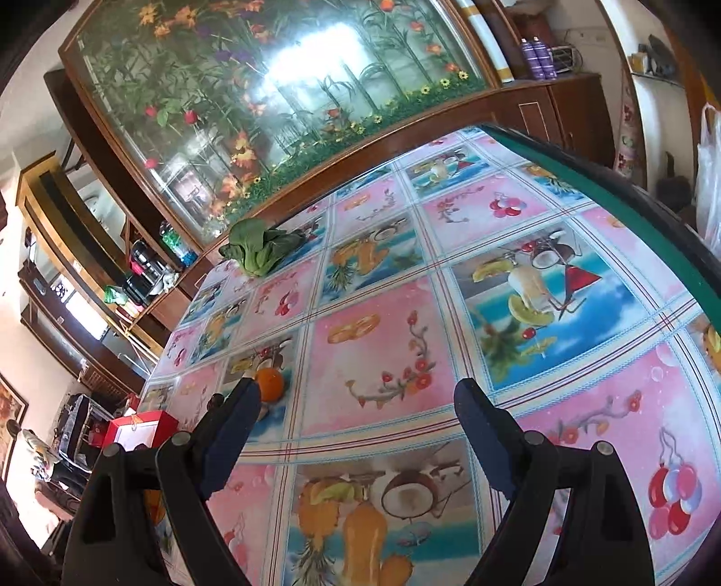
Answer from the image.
Which one is more in the foreground, the orange at x=269, y=383 or point x=184, y=352?
orange at x=269, y=383
Depth comparison between point x=338, y=284 and point x=355, y=409: which is farther?
point x=338, y=284
For this image, determine the depth of point x=263, y=188. Answer in cm. A rough figure will do. Digits only.
123
Identify the one closer to the camera: point x=399, y=268 or point x=237, y=229.
point x=399, y=268
How far does point x=384, y=223 lie from the point of view of this shot? Answer in cm. A rough figure will do. Digits only.
36
